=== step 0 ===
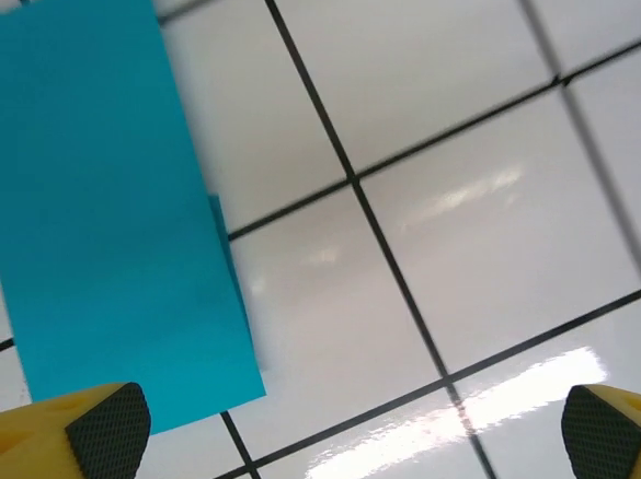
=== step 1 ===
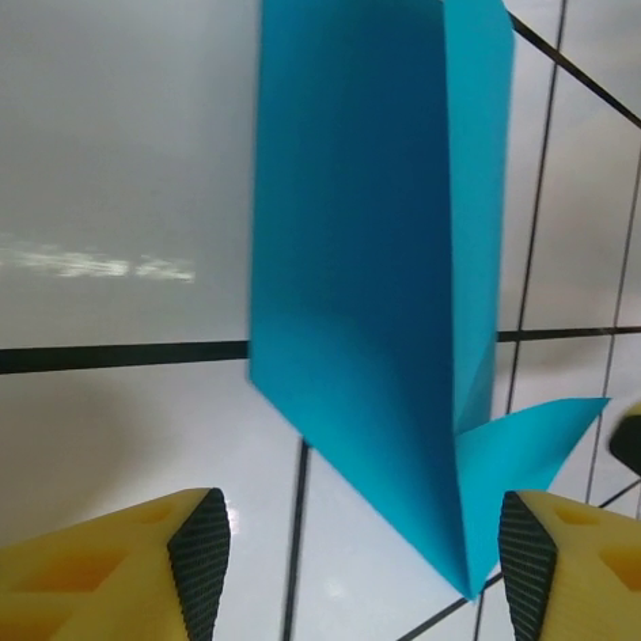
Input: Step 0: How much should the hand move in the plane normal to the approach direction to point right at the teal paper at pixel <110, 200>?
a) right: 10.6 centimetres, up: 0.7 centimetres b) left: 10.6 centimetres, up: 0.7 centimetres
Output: b
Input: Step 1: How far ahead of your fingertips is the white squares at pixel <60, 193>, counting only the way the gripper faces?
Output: 1.5 centimetres
